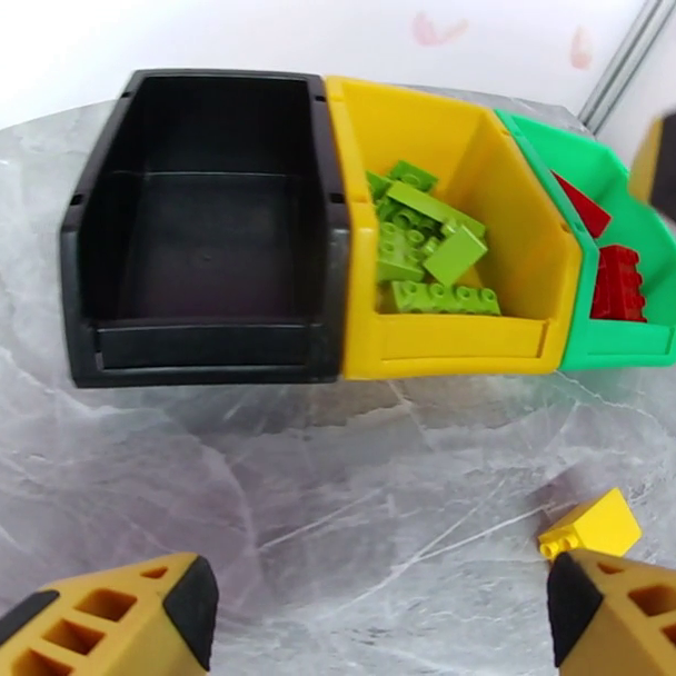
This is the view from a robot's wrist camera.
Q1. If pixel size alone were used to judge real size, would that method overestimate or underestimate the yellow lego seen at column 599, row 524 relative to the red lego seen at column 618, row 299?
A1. Overestimate.

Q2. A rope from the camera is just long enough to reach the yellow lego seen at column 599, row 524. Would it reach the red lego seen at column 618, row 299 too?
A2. No.

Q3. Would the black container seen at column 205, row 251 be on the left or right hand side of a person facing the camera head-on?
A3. Right.

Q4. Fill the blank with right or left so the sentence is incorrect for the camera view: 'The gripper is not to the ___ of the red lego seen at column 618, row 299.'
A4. Left.

